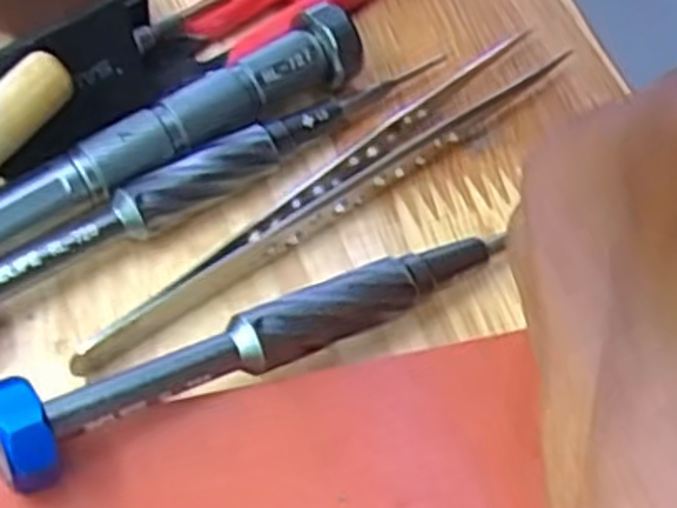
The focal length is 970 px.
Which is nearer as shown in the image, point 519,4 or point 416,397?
point 416,397

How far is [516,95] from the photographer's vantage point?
0.224 m

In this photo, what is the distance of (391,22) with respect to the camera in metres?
0.238

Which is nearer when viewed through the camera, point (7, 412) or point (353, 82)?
point (7, 412)

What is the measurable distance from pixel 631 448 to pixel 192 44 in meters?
0.153

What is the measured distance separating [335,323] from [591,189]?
63 mm

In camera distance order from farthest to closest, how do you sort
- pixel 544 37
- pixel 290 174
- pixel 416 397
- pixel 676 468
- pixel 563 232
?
pixel 544 37 → pixel 290 174 → pixel 416 397 → pixel 563 232 → pixel 676 468

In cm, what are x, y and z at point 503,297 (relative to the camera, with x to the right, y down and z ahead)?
(3.2, 0.9, 19.4)

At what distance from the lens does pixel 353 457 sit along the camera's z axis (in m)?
0.162

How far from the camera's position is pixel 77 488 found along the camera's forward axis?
152mm

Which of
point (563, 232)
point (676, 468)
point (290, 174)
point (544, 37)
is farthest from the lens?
point (544, 37)

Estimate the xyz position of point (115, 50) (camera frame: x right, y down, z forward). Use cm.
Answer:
(-4.7, -4.3, 20.2)

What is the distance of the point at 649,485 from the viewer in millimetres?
99

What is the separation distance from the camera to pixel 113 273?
0.187 m

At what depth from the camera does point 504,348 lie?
18.0 centimetres

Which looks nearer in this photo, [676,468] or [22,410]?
[676,468]

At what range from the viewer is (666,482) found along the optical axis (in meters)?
0.098

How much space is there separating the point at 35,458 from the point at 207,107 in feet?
0.284

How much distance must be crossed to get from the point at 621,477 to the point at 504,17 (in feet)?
0.540

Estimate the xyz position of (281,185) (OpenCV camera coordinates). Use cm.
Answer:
(-1.2, -1.4, 20.3)

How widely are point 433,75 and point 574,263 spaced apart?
0.111 meters

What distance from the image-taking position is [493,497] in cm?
16.1
